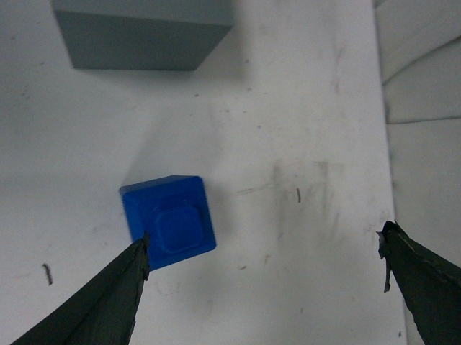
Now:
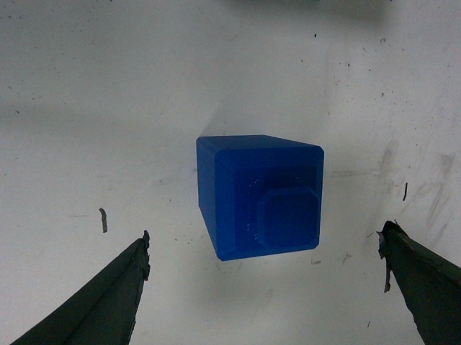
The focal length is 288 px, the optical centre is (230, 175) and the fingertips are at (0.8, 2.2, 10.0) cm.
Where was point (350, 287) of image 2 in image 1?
[277, 283]
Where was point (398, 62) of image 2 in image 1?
[265, 103]
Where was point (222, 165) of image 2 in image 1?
[129, 203]
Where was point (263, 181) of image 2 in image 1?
[160, 207]
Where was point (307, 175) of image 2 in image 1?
[191, 197]
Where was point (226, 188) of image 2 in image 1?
[135, 220]
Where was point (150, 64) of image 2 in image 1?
[68, 138]
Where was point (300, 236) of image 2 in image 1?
[190, 238]
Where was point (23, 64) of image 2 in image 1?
out of view
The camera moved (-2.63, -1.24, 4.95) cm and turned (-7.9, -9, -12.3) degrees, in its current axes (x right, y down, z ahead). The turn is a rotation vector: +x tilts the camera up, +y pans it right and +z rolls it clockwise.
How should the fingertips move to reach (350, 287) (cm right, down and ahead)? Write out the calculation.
Match in image 1: (277, 283)
Lens distortion: small
Without the rotation = (277, 283) rotated by (7.9, 9, 12.3) degrees = (302, 255)
Disparity in x = 302 - 350 = -48 px
Pixels from centre = 302 - 230 = 72 px
Depth = (focal length * move right - pixels from centre * move ahead) / disparity = (288 * (-2.63) - 72 * 4.95) / (-48) = (-757.44 - 356.4) / (-48) = -1113.84 / (-48) = 23.2 cm
Right of the camera = (x - centre x) * depth / focal length = (350 - 230) * 23.2 / 288 = 9.7 cm
Down from the camera = (y - centre y) * depth / focal length = (287 - 175) * 23.2 / 288 = 9.0 cm
From the fingertips = (right, down, depth) - fingertips = (9.7, 9.0, 23.2) - (0.8, 2.2, 10.0) = (8.9, 6.8, 13.2) cm
Between the fingers? no
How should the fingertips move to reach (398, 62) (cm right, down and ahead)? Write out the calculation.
Match in image 1: (265, 103)
Lens distortion: small
Without the rotation = (265, 103) rotated by (7.9, 9, 12.3) degrees = (335, 71)
Disparity in x = 335 - 398 = -63 px
Pixels from centre = 335 - 230 = 105 px
Depth = (focal length * move right - pixels from centre * move ahead) / disparity = (288 * (-2.63) - 105 * 4.95) / (-63) = (-757.44 - 519.75) / (-63) = -1277.19 / (-63) = 20.3 cm
Right of the camera ≈ 12.0 cm
Down from the camera ≈ -8.1 cm
From the fingertips = (right, down, depth) - fingertips = (12.0, -8.1, 20.3) - (0.8, 2.2, 10.0) = (11.2, -10.3, 10.3) cm
Between the fingers? no
